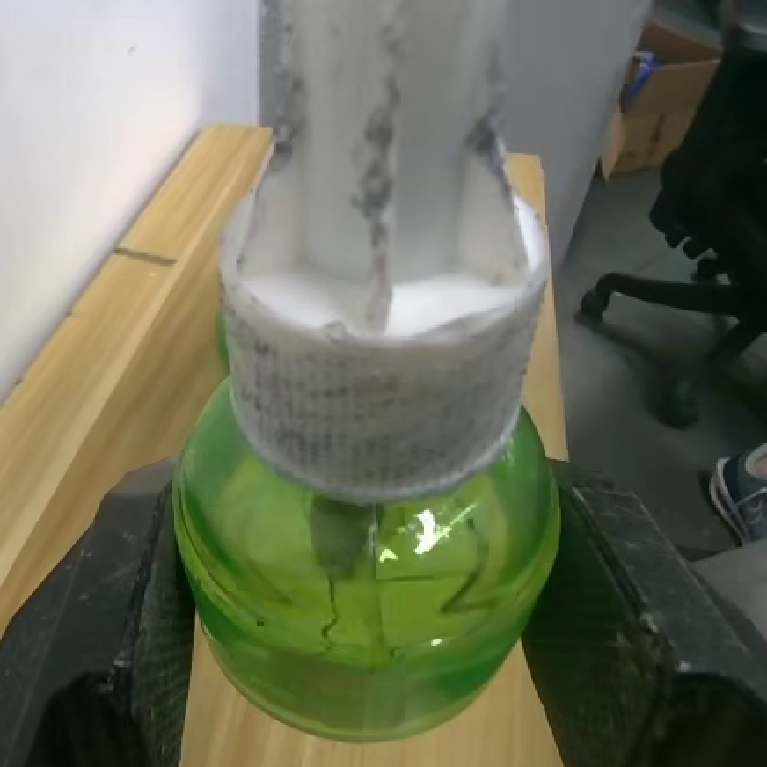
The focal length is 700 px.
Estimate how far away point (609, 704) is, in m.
0.064
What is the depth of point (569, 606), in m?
0.071
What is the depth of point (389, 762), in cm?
24.1
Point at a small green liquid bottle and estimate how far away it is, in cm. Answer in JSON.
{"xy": [359, 620], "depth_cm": 6.4}
